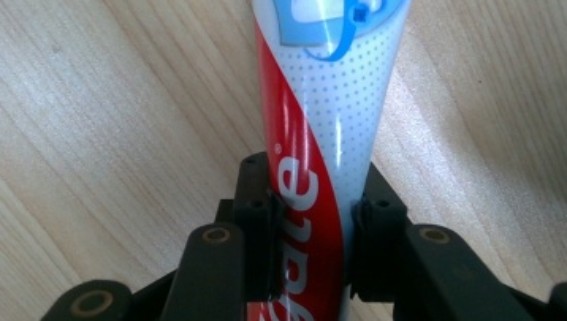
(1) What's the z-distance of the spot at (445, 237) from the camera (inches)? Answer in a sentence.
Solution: The spot at (445, 237) appears at a camera distance of 2.8 inches.
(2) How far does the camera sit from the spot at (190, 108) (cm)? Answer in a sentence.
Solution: Along the camera's viewing axis, the spot at (190, 108) is 11.1 centimeters out.
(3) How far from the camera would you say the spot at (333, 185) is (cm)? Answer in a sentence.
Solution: The spot at (333, 185) is at a depth of 7.5 centimeters.
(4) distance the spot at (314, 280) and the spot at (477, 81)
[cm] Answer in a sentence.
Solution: The vector from the spot at (314, 280) to the spot at (477, 81) has a length of 8.2 centimeters.
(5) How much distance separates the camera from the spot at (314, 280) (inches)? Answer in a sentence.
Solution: The depth of the spot at (314, 280) is 3.1 inches.
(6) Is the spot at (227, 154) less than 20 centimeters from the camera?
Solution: Yes
